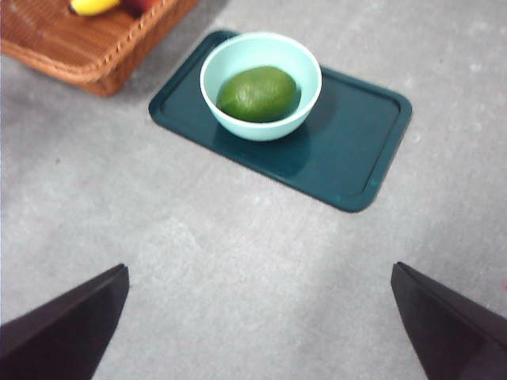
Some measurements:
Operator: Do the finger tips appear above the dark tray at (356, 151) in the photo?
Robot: No.
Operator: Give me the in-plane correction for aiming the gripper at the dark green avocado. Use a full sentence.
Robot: You point straight at the dark green avocado after moving 0 cm left and 3 cm up.
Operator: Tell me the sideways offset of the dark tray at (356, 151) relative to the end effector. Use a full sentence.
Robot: To line the gripper up with the dark tray, it needs to move 10 cm right.
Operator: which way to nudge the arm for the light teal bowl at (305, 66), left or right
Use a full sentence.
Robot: The light teal bowl lies to the gripper's right.
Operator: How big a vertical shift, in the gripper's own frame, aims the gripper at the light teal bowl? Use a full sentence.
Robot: On the wrist cam picture, the light teal bowl is away from where the fingers aim, vertically, by 6 cm up.
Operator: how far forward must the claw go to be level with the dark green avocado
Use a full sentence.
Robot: The forward offset of the dark green avocado from the gripper's fingertips along the gripper's axis is 26 cm.
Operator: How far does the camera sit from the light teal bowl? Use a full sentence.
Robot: The light teal bowl sits 37 cm from the camera.
